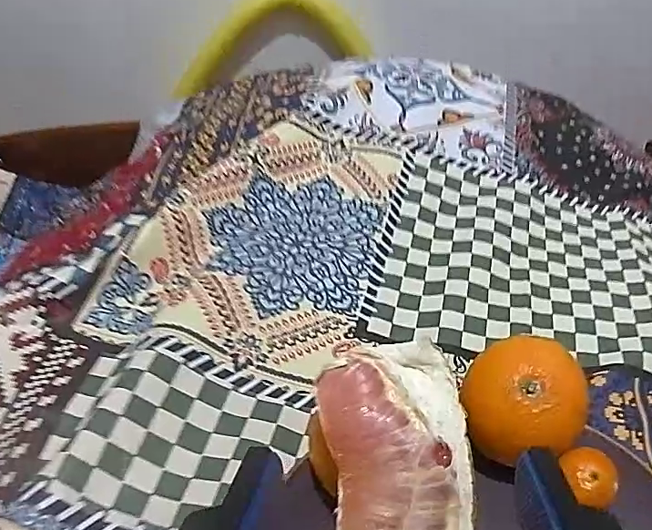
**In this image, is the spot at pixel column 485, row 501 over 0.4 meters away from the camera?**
no

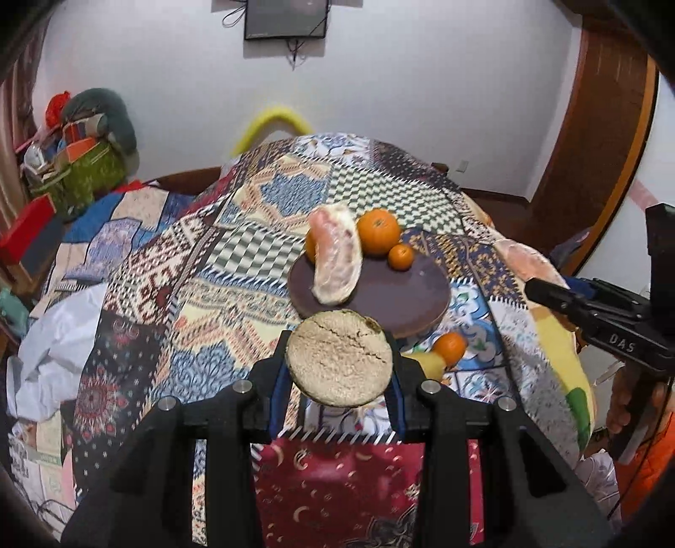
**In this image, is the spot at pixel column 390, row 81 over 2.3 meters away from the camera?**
no

